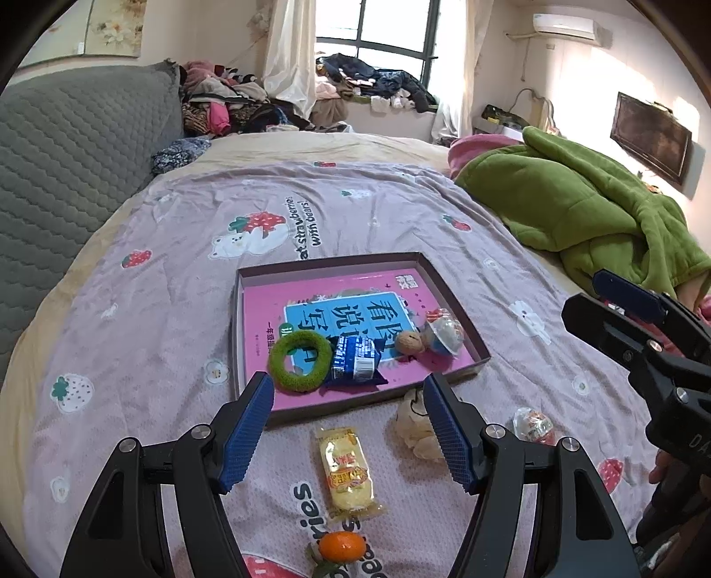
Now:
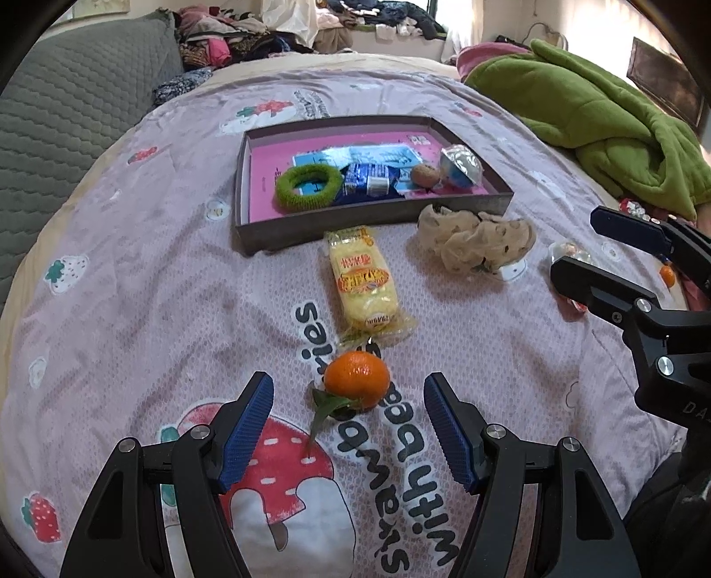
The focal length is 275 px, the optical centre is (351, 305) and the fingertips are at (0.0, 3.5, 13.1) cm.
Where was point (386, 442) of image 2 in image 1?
out of view
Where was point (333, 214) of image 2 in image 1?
[323, 404]
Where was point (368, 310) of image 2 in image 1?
[351, 504]
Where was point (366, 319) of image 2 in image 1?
[349, 509]
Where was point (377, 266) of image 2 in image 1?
[359, 465]
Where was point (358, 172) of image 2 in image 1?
[346, 349]
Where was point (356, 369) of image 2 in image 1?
[342, 545]
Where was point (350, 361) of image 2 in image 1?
[337, 539]
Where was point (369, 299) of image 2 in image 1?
[352, 495]
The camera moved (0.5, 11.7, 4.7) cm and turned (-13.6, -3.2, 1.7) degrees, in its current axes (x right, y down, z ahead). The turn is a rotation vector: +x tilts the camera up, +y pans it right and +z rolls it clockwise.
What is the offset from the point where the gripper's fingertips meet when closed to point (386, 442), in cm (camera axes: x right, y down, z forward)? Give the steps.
Same point in image 1: out of view, so can't triangulate
Depth by eye ≈ 14.5 cm
Right of the camera ≈ 2.1 cm
Down from the camera ≈ 8.0 cm
From the fingertips = (right, down, depth) - fingertips = (2.1, 8.0, 14.5) - (0.0, 3.5, 13.1) = (2.1, 4.5, 1.4) cm
If I closed now, would that point be between the fingertips? no
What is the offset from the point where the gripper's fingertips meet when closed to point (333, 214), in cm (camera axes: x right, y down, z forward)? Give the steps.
Same point in image 1: (323, 404)
Lens distortion: too large to triangulate
Depth by eye ≈ 23.3 cm
Right of the camera ≈ -1.5 cm
Down from the camera ≈ -8.0 cm
From the fingertips = (right, down, depth) - fingertips = (-1.5, -8.0, 23.3) - (0.0, 3.5, 13.1) = (-1.5, -11.5, 10.2) cm
If I closed now, would that point be between the fingertips? no
